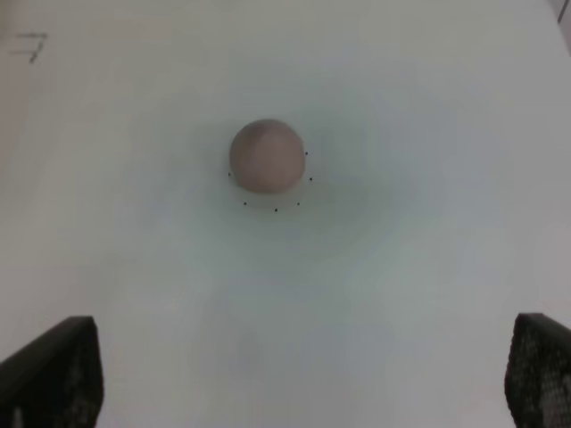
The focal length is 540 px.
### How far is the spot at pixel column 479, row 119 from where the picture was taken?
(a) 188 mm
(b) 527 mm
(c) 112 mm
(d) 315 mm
b

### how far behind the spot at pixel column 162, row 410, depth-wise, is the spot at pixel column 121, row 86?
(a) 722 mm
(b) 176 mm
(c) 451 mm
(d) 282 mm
b

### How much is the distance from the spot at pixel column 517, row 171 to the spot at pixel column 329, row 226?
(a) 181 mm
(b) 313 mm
a

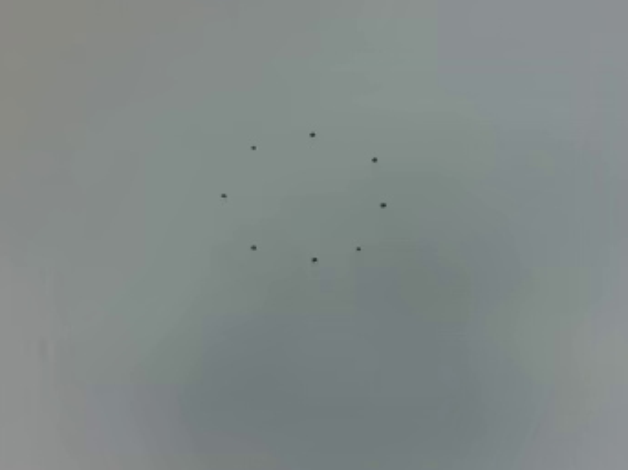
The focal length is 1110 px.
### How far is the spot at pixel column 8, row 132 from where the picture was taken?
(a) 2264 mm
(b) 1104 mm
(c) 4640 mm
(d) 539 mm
d

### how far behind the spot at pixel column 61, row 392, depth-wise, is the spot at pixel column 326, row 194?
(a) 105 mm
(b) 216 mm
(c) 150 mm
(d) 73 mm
d

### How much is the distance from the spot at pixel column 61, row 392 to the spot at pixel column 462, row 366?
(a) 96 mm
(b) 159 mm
b

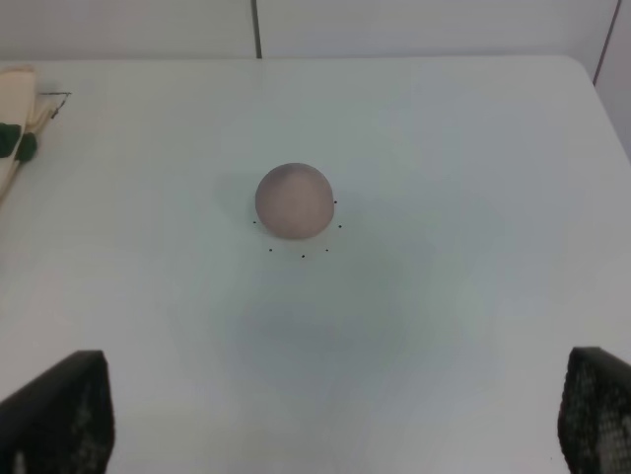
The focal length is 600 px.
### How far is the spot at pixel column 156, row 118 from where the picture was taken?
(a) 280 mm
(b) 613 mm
b

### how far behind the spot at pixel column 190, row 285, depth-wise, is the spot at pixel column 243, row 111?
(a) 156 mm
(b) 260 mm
a

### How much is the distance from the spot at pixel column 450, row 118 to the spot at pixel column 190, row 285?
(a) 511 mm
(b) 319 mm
b

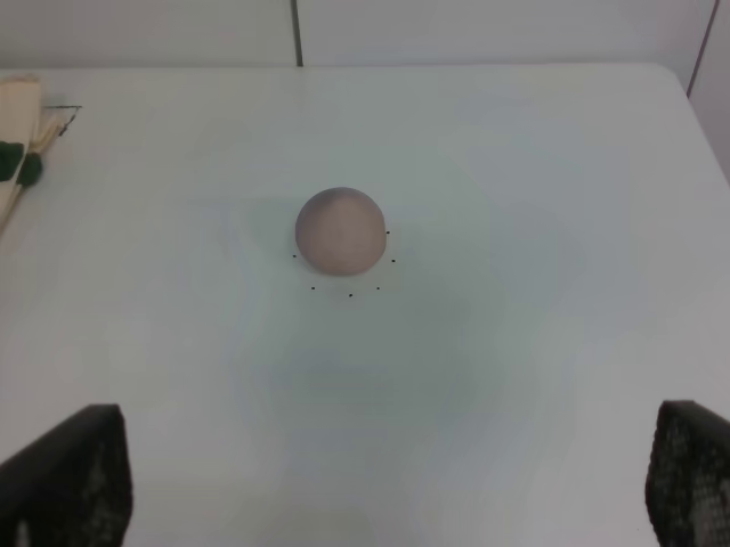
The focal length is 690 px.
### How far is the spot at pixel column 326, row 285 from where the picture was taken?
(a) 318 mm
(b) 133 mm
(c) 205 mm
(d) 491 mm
d

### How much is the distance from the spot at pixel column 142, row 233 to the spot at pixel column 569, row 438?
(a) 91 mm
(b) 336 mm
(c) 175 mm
b

